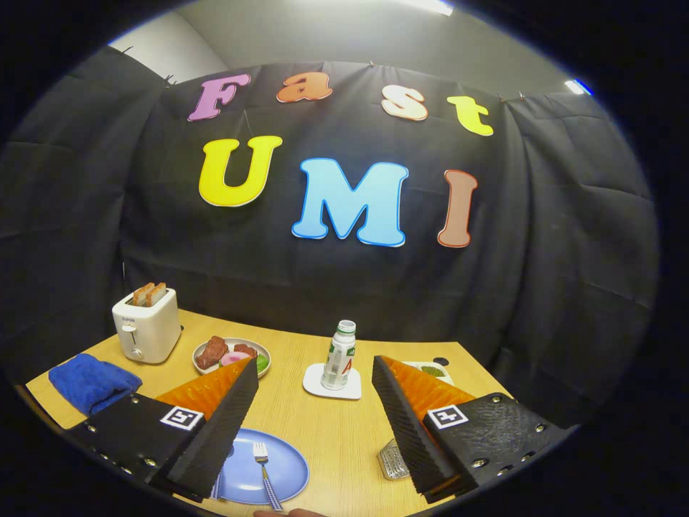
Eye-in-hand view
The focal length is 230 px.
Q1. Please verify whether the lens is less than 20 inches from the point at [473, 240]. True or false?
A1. False.

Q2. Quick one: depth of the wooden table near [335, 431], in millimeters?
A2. Roughly 333 millimeters from the viewpoint.

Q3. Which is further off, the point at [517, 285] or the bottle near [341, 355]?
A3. The point at [517, 285], I'd say.

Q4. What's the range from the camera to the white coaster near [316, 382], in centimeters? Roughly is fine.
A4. Estimated at 49 centimeters.

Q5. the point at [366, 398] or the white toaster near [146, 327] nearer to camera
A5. The white toaster near [146, 327] sits closer.

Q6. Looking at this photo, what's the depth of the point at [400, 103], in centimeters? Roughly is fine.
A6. 70 centimeters from the camera.

